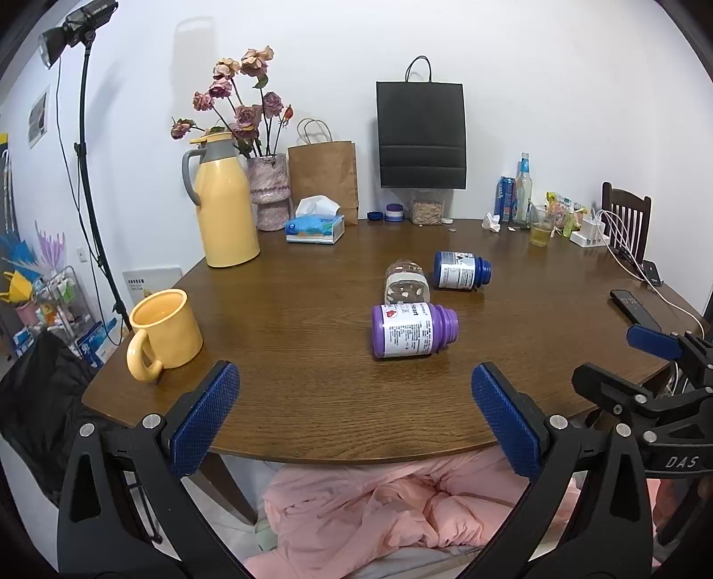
**Question:** Suppose a calibration error shifted a marker from the dark blue pill bottle at pixel <461, 271> to the yellow ceramic mug at pixel <163, 332>. In which direction is the shift, left or right?
**Answer:** left

**Question:** Starting at the camera, which would the arm touch after the longer straight move, the dark blue pill bottle at pixel <461, 271> or the white label at pixel <411, 329>?
**Answer:** the dark blue pill bottle

**Question:** Suppose the yellow ceramic mug at pixel <163, 332> gets towed away from the dark blue pill bottle at pixel <461, 271>. Which side of the yellow ceramic mug at pixel <163, 332> is at the front, right or left?
**Answer:** left

